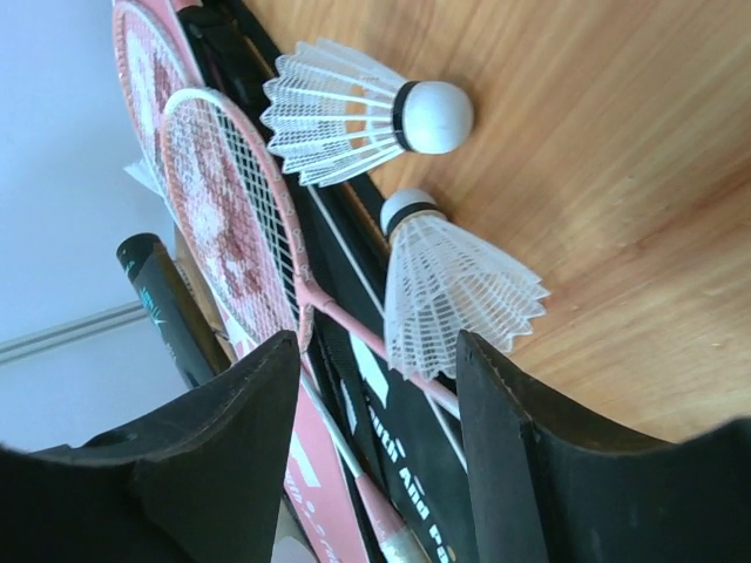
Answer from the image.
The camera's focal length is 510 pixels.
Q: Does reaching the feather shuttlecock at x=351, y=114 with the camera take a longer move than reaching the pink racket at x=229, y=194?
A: no
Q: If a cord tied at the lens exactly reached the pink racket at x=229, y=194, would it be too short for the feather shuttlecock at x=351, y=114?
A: no
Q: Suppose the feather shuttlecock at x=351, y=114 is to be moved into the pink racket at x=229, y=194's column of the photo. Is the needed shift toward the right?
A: no
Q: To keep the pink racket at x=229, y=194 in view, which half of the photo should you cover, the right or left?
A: right
